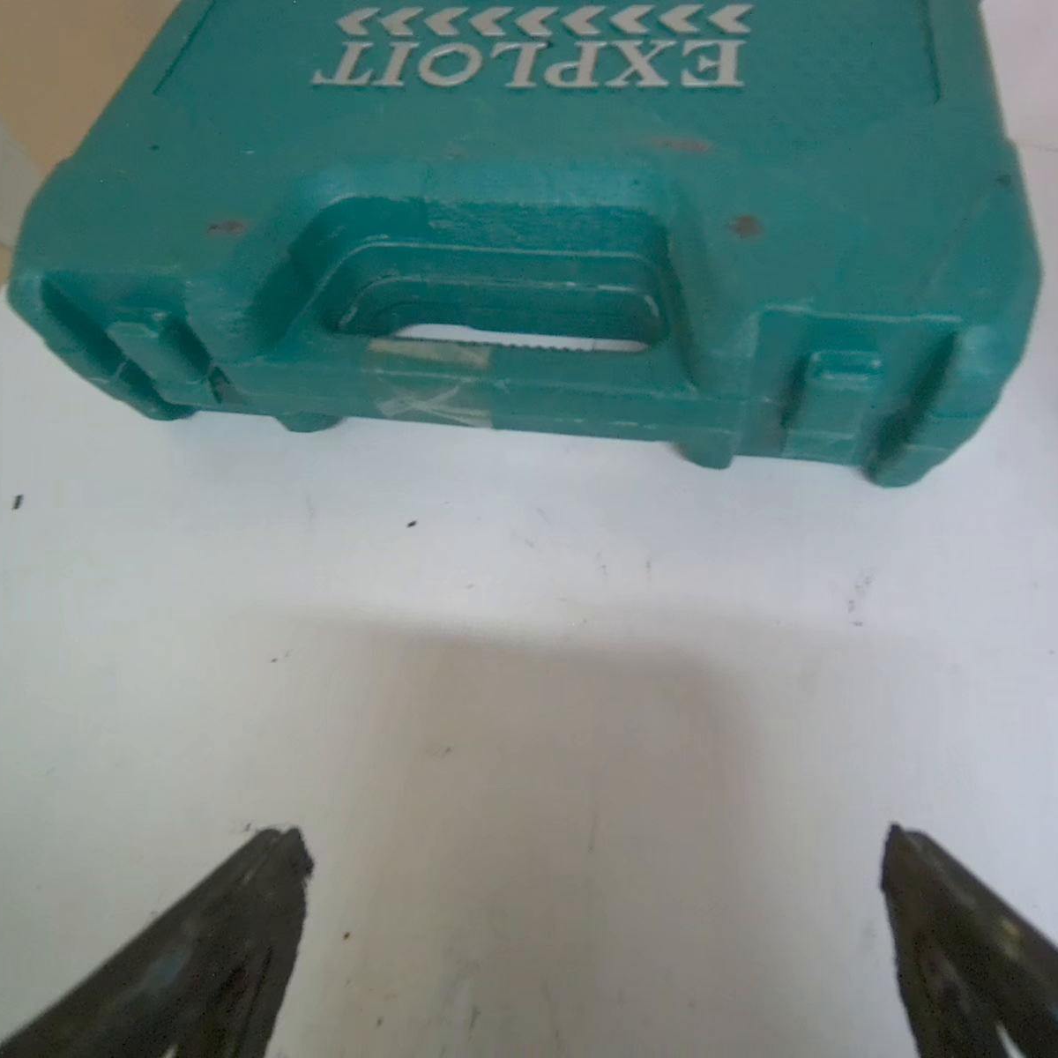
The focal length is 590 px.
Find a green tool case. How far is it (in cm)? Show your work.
Pixel: (721, 192)
Opposite edges: (19, 242), (1033, 242)
Size in the image = 1033 - 19 = 1014 px
Physical size ≈ 23.3 cm
Distance = focal length × physical size / size in the image = 590 × 23.3 / 1014 = 13.6 cm
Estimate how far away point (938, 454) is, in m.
0.141
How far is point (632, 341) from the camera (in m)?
0.166
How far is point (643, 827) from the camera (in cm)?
13.2
